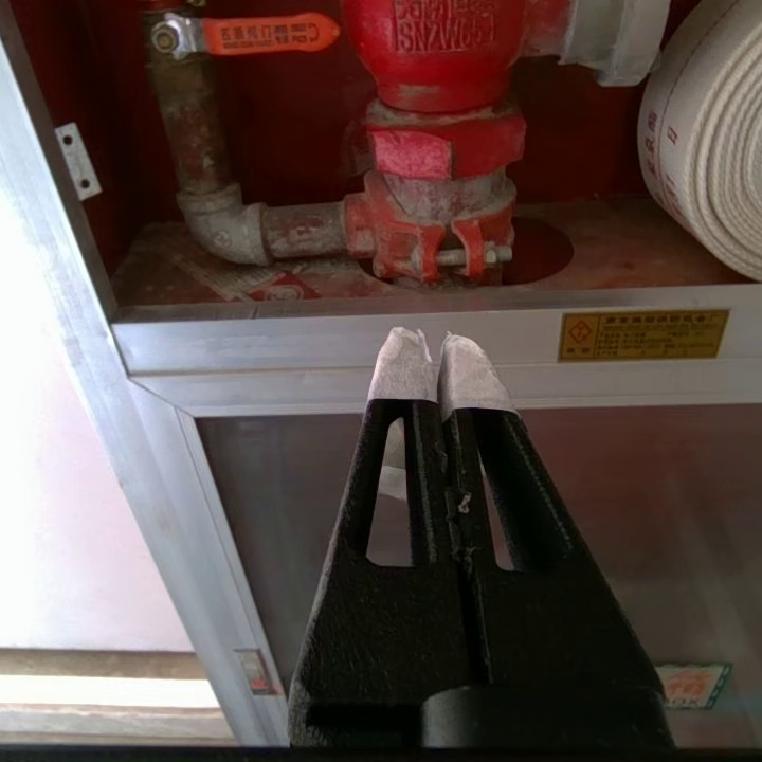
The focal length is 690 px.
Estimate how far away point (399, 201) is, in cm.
42.0
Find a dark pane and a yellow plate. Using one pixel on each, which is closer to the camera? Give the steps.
Dark pane: at (701, 529), depth: about 49.8 cm
Yellow plate: at (641, 336), depth: about 39.2 cm
Comparison: 39.2 < 49.8
Closer: yellow plate
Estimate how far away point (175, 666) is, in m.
1.077
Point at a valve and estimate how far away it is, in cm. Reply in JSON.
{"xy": [437, 42], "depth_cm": 33.9}
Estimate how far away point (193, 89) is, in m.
0.400
